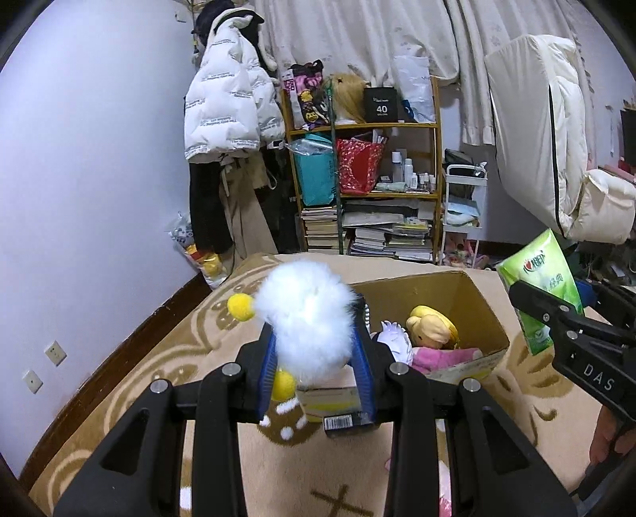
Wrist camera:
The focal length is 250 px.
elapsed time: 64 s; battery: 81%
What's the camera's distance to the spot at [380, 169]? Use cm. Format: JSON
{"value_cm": 113.9}

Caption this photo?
Robot grippers handling items in a cluttered room

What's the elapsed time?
64 s

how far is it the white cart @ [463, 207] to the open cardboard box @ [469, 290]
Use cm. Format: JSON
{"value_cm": 89.3}

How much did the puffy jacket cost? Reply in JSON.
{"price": null, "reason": "can't tell from the photo"}

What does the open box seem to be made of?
It seems to be made of cardboard.

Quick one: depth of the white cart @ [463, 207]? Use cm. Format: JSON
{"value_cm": 98.6}

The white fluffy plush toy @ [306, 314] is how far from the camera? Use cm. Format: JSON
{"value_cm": 10.1}

